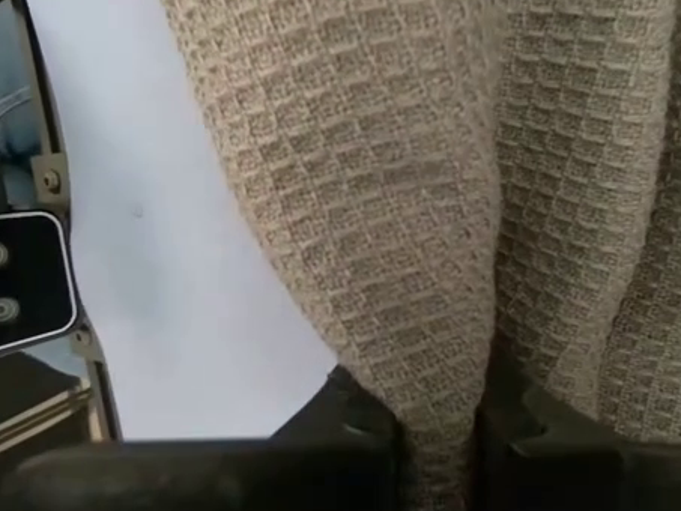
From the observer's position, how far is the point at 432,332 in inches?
2.70

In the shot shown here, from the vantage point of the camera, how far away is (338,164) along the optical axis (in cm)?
6.6

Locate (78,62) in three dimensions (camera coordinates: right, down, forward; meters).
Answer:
(-0.083, -0.062, 0.159)

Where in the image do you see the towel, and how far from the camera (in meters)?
[493,206], 0.071 meters

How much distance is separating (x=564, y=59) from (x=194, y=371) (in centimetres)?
14.1

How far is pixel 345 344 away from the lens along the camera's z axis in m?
0.072

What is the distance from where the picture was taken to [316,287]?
72 millimetres

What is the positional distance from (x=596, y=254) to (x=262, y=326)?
0.093m

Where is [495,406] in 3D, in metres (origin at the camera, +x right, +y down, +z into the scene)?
(0.021, 0.021, 0.066)

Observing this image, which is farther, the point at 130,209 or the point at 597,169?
the point at 130,209

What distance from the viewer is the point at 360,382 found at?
0.236 feet

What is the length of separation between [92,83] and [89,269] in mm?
66

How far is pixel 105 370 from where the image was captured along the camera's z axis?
19.4cm

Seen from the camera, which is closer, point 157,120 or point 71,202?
point 157,120

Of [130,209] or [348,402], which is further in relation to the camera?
[130,209]

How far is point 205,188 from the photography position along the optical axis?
0.465 feet

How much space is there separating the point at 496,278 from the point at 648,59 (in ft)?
0.139

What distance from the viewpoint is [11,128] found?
0.183 meters
